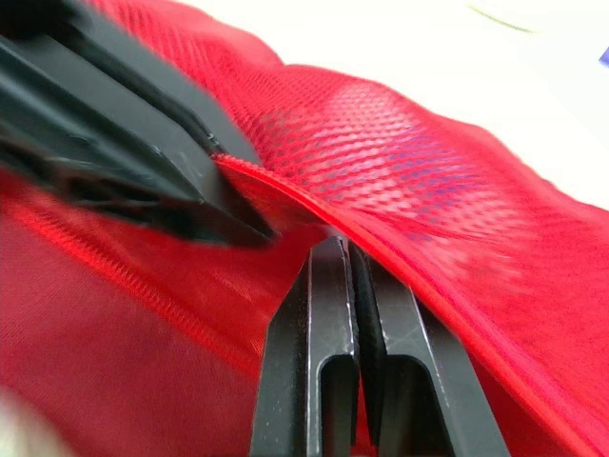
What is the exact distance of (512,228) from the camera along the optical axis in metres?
0.12

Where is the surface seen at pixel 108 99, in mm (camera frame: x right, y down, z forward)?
(-37, -25, 69)

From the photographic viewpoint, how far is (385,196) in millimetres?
108

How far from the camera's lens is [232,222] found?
78 mm

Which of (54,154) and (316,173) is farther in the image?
(316,173)

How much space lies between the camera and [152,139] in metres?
0.07

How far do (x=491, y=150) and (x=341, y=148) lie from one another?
77 millimetres

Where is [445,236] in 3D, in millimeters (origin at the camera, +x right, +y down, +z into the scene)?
(40, 2, 107)

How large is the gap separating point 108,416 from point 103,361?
0.044 ft

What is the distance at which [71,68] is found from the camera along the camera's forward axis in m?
0.07

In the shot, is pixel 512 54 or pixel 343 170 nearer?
pixel 343 170

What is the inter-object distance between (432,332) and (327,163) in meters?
0.06

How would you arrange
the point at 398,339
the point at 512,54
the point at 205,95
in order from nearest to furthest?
the point at 398,339
the point at 205,95
the point at 512,54

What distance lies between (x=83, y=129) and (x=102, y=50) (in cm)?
1.8

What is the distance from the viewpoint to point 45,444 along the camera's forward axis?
8.4 centimetres

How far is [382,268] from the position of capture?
71 mm

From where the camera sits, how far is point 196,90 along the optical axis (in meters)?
0.08

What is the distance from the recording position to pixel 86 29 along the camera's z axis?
0.07m

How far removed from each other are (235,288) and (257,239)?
22 millimetres

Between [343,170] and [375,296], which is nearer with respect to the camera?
[375,296]

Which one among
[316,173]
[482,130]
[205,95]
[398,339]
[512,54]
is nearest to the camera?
[398,339]

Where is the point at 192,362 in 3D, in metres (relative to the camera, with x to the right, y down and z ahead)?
(-0.030, 0.035, 0.099)
